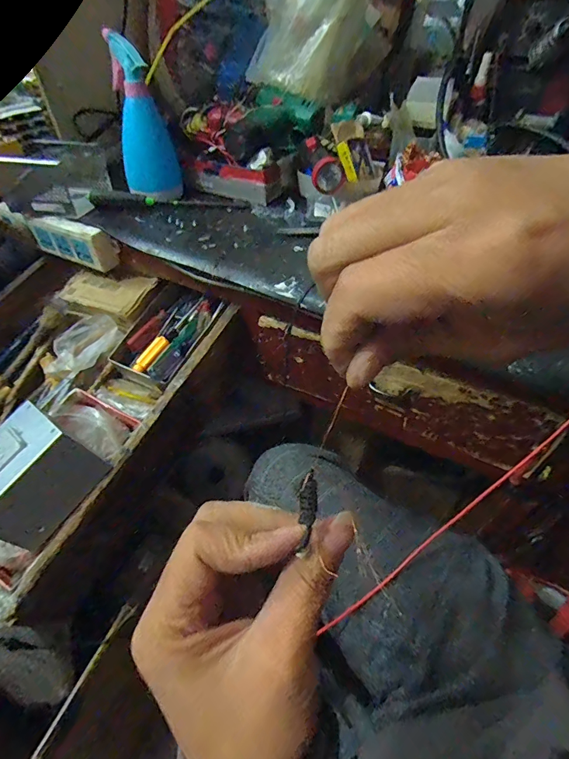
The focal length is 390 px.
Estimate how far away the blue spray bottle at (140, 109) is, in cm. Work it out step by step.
Opposite edges: (121, 35), (156, 201)
Real size ≈ 25.1 cm
Apparent size = √((156 − 121)² + (201 − 35)²) = 170 px
Depth = focal length × real size ÷ apparent size = 390 × 25.1 ÷ 170 = 57.6 cm
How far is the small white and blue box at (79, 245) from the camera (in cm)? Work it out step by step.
Opposite edges: (28, 225), (119, 257)
Real size ≈ 14.6 cm
Apparent size = √((119 − 28)² + (257 − 225)²) = 96 px
Depth = focal length × real size ÷ apparent size = 390 × 14.6 ÷ 96 = 59.3 cm
